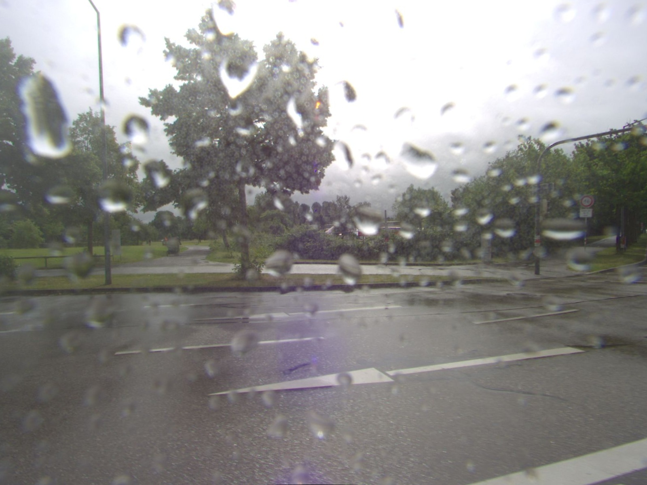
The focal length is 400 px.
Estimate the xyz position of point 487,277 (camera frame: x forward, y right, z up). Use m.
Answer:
(16.51, 6.71, -1.37)

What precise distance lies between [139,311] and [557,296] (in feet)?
35.7

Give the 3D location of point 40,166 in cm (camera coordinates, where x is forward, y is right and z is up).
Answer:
(1650, -1197, 310)

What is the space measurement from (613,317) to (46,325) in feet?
36.5

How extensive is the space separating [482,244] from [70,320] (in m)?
25.0

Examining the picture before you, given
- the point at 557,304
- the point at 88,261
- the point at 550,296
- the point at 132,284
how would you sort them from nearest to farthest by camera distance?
the point at 557,304
the point at 550,296
the point at 132,284
the point at 88,261

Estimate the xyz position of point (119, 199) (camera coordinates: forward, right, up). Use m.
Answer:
(25.61, -13.33, 2.68)

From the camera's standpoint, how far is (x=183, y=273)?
57.9 feet

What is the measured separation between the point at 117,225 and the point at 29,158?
38.8ft

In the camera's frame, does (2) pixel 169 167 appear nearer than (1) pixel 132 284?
No

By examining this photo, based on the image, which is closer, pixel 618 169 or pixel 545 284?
pixel 545 284

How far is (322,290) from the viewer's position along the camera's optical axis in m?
13.4

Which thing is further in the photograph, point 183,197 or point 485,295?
point 183,197

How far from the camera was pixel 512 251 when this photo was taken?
1159 inches

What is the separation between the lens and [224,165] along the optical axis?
15050 millimetres

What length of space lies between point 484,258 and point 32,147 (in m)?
21.6

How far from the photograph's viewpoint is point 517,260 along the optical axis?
24.8m

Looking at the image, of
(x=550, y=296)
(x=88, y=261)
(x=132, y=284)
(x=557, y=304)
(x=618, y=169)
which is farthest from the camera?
(x=618, y=169)

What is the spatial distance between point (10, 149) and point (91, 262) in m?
9.35

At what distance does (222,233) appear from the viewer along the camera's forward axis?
4680 centimetres

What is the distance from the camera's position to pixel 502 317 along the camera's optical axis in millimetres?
8093

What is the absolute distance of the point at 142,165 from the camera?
80.2ft

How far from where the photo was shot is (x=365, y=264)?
70.8ft
